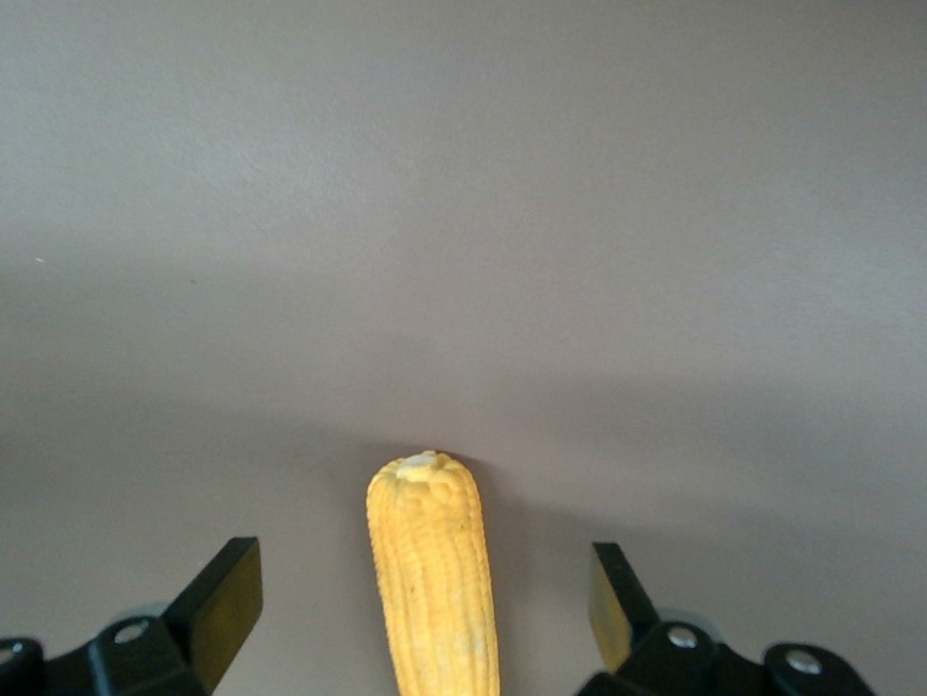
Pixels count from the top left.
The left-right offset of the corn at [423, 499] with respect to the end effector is 0.3 in left.
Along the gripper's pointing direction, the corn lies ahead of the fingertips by 2.7 in.
